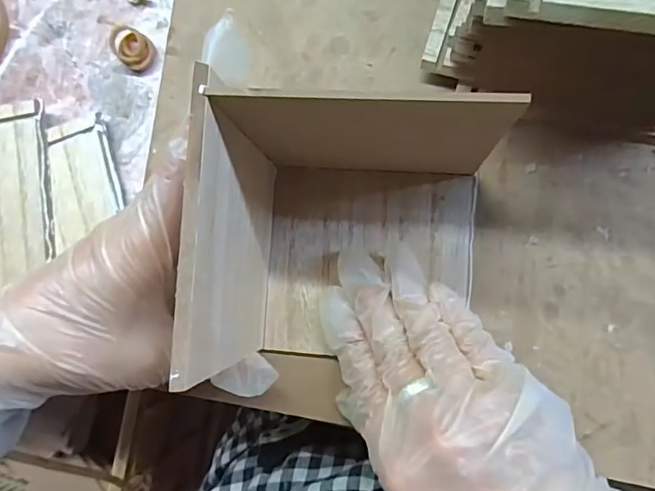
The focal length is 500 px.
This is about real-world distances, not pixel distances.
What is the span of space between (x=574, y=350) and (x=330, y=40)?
0.20 metres

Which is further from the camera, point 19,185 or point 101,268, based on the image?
point 19,185

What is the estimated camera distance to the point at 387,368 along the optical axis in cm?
22.4

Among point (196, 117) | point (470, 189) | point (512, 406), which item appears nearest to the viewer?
point (196, 117)

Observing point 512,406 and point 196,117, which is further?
point 512,406

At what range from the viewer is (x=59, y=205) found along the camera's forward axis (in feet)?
0.93

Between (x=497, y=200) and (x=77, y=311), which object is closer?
(x=77, y=311)

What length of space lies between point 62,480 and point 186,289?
2.619 feet

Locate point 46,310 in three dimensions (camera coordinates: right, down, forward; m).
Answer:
(-0.110, 0.025, 0.193)

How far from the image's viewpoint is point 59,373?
0.630 ft

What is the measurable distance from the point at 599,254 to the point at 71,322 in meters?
0.24

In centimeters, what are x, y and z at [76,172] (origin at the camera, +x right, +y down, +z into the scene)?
(-14.5, -4.2, 28.5)

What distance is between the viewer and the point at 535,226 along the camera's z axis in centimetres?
25.1

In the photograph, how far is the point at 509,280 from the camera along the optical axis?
25.2cm

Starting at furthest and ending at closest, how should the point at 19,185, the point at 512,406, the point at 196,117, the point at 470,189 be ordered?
the point at 19,185
the point at 470,189
the point at 512,406
the point at 196,117

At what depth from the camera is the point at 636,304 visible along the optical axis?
239mm

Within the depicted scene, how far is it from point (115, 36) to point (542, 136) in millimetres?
241

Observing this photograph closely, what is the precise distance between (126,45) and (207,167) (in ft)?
0.54

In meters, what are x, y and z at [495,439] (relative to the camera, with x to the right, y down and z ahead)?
(0.063, 0.072, 0.185)

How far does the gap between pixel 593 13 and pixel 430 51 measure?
10.7 cm

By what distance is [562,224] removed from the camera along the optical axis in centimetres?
24.9

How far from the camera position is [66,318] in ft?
0.63

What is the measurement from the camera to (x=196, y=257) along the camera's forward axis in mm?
166
